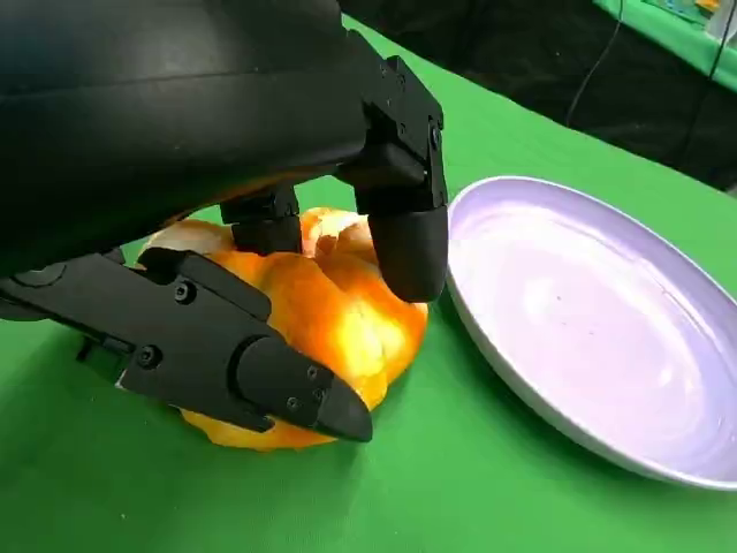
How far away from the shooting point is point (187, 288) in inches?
3.72

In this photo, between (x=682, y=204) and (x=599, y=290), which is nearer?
(x=599, y=290)

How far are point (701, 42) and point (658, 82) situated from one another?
0.080 metres

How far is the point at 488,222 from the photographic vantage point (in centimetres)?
27.0

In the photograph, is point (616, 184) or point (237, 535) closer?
point (237, 535)

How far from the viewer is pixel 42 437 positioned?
0.130m

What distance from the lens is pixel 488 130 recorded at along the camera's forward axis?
40.3cm

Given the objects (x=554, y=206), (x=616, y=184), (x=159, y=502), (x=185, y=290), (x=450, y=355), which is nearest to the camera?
(x=185, y=290)

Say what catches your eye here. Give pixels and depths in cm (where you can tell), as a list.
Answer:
- bread [317,304]
- plate [599,334]: 24.5 cm

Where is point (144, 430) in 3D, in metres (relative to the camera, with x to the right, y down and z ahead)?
(-0.072, 0.048, 0.141)

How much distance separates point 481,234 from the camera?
0.263m

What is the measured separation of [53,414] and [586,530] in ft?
0.607

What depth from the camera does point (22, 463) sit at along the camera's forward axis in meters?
0.125

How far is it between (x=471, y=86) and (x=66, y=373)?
0.454 m

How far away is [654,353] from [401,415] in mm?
164

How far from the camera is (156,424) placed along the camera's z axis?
0.143 meters

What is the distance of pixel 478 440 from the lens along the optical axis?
0.177m

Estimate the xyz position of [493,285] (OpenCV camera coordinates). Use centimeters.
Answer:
(6.3, 0.4, 24.3)
